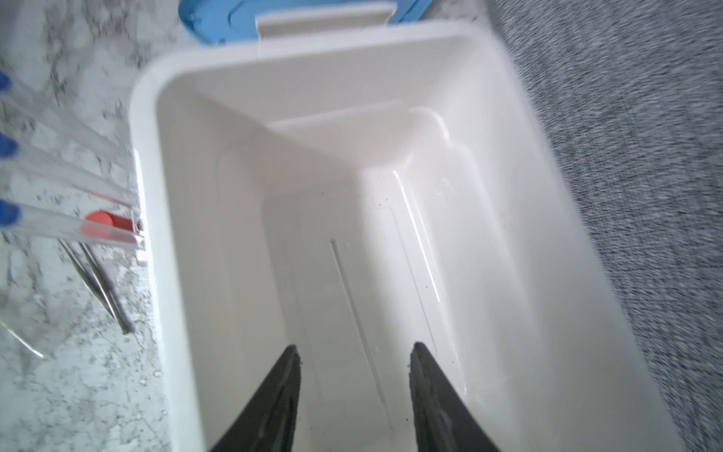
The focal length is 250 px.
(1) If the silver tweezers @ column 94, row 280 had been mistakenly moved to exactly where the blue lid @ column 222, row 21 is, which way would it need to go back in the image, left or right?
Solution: left
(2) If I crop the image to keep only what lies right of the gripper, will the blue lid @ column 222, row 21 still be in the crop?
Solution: no
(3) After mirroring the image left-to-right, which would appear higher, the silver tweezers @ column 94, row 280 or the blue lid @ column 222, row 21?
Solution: the blue lid
